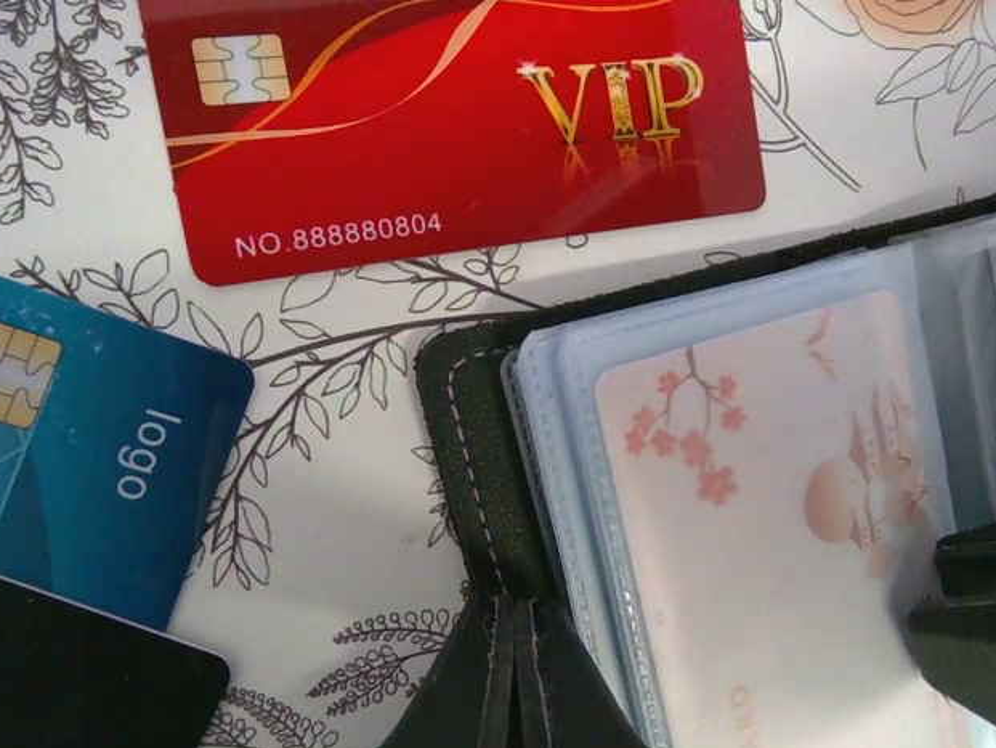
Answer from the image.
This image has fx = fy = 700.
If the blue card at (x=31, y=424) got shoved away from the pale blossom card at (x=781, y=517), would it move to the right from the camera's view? No
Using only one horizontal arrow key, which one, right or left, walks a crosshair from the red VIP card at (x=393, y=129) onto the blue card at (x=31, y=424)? Left
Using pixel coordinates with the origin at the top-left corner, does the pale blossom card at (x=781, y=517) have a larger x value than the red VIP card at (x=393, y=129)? Yes
